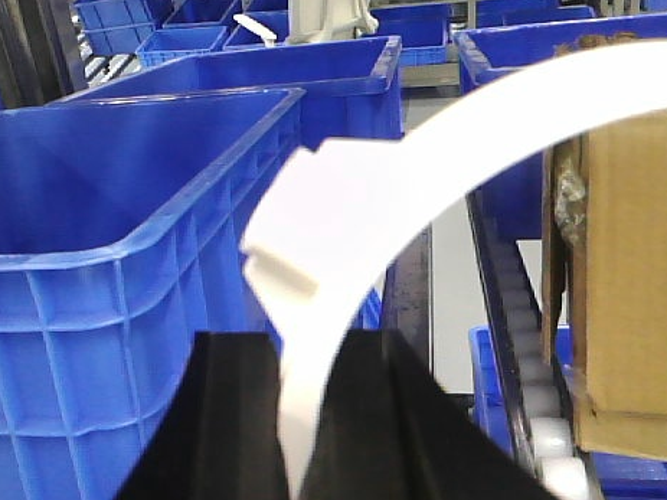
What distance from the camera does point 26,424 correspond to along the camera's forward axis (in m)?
0.300

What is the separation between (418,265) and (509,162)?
542 millimetres

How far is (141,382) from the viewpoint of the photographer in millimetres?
301

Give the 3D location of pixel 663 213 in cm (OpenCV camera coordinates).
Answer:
(14.7, -1.7, 32.8)

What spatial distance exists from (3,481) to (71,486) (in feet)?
0.107

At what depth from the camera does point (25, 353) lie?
0.288 meters

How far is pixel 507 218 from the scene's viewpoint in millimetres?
669

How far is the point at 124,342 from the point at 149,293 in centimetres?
2.2

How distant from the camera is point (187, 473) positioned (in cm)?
8.1

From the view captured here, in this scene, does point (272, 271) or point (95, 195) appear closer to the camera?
point (272, 271)

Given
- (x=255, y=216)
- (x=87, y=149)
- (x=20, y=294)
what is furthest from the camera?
(x=87, y=149)

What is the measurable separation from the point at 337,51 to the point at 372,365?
2.875 feet

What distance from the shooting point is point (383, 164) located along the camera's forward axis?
0.101 meters

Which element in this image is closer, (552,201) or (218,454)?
(218,454)

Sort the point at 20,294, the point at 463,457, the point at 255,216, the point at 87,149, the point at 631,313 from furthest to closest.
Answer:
the point at 87,149 > the point at 631,313 > the point at 20,294 > the point at 255,216 > the point at 463,457

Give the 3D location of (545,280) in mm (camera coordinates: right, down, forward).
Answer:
(131, 18, 455)

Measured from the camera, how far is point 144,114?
65.5cm

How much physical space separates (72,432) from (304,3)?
193.3cm

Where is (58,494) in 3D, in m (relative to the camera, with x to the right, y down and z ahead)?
(-0.120, 0.106, 0.316)

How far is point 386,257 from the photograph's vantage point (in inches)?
3.81

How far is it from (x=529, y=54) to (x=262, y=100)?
434mm

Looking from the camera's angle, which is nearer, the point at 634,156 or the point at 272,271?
the point at 272,271

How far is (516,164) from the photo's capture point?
0.657 metres
